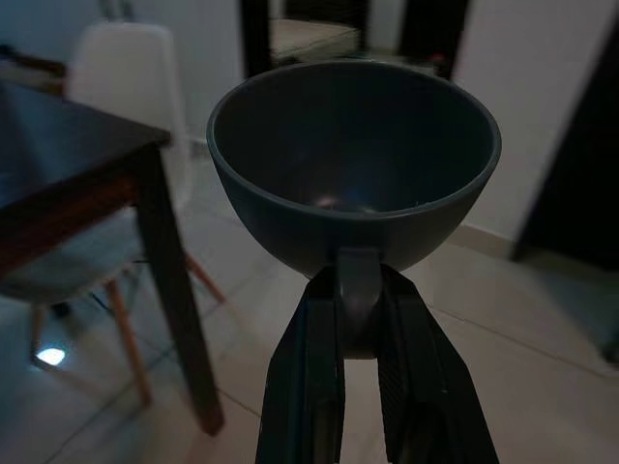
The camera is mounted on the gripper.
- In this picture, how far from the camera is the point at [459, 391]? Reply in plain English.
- 2.7 inches, roughly.
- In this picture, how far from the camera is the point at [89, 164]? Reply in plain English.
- 17.4 inches, roughly.
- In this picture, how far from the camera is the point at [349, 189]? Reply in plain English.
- 7.0 inches, roughly.
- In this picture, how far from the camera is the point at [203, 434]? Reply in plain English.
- 34.4 inches, roughly.
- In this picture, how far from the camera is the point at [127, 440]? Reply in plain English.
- 34.0 inches, roughly.
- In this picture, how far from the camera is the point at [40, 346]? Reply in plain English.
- 40.9 inches, roughly.
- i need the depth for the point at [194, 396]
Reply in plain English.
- It's 31.5 inches away.
